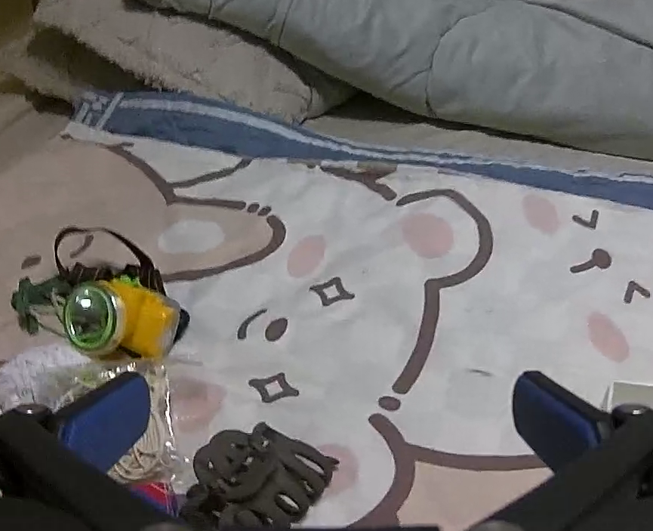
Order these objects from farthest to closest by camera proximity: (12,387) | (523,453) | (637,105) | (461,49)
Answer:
(461,49) > (637,105) > (12,387) > (523,453)

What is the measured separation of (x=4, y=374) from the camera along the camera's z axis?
1.141ft

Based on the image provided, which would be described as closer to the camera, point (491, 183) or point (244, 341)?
point (244, 341)

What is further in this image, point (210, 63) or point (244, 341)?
point (210, 63)

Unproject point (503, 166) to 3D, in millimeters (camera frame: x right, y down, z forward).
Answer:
(181, -100, 551)

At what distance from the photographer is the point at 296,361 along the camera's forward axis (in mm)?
397

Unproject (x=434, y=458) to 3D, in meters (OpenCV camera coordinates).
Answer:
(0.065, 0.117, 0.322)

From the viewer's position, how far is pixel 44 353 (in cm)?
36.0

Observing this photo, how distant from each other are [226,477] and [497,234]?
29.8 cm

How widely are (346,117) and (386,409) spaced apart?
18.27 inches

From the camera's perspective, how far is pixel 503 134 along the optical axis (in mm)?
650

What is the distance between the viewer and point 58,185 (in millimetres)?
558

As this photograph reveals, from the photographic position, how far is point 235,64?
64.8cm

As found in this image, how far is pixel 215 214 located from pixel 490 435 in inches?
12.88

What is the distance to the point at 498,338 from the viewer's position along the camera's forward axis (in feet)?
1.28

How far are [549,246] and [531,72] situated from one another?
270 mm

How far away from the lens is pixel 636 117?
562 millimetres

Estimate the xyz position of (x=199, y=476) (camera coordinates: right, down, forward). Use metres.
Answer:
(-0.067, 0.112, 0.280)

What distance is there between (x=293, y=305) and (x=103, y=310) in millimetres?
148

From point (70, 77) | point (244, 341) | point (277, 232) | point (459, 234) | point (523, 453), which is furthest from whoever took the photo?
point (70, 77)

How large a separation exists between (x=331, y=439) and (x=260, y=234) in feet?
0.73

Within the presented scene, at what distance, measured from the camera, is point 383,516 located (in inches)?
11.59
